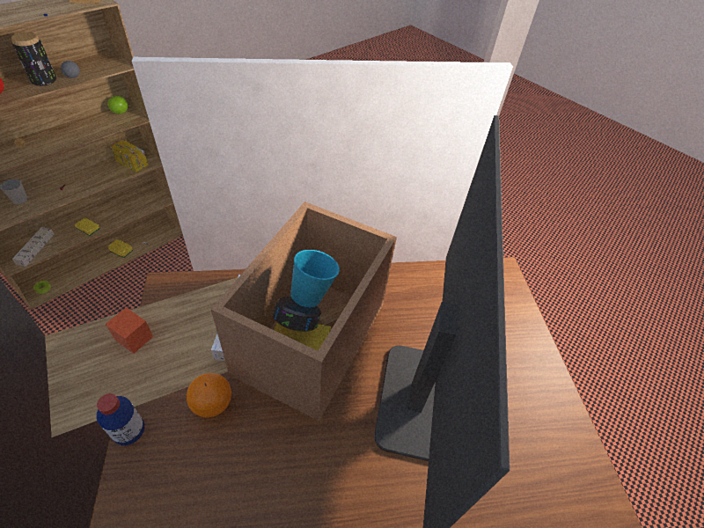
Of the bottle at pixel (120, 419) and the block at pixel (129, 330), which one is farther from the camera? The block.
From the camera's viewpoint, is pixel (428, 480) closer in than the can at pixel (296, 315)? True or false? True.
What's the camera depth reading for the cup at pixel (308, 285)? 792 mm.
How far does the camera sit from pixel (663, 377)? 2002 mm.
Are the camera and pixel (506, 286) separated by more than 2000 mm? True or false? False.
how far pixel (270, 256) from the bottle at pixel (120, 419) 359 mm.
